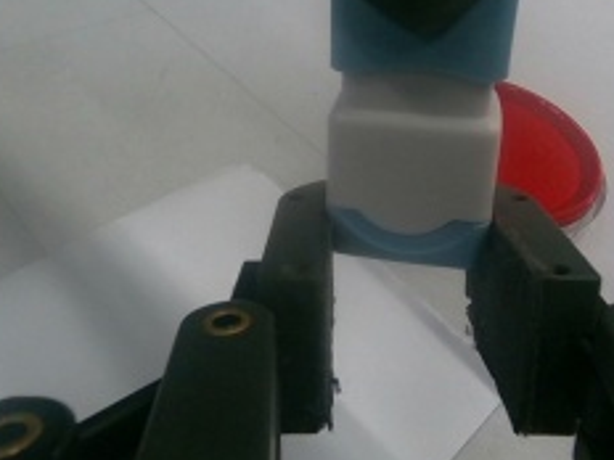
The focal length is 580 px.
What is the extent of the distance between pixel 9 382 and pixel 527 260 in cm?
11.9

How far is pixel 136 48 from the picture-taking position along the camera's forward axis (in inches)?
8.92

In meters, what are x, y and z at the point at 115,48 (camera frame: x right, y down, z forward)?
(-0.074, -0.070, 0.225)

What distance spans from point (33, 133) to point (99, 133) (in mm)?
20

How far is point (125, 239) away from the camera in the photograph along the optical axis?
0.546ft

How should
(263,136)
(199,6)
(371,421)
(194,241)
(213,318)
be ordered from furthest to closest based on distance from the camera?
(199,6) → (263,136) → (194,241) → (371,421) → (213,318)

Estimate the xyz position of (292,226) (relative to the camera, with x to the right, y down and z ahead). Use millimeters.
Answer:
(-2, -1, 85)

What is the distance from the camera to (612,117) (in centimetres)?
24.0

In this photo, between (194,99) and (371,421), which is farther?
(194,99)

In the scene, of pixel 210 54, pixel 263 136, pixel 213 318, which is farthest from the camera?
pixel 210 54

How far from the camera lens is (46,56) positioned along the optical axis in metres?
0.216

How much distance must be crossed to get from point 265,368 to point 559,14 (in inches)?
11.96

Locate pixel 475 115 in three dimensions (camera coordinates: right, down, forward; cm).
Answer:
(2.6, -1.8, 8.6)

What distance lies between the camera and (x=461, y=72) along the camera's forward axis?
0.085m

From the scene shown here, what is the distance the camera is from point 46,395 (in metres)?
0.137

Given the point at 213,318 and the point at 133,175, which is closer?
the point at 213,318

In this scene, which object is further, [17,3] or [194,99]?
[17,3]

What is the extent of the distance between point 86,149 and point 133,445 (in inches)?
5.61

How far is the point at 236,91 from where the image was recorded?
21.8 centimetres

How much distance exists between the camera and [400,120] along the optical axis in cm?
7.9

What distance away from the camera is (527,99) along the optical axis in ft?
0.699

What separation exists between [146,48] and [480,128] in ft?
0.579

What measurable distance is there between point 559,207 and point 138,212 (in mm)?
131
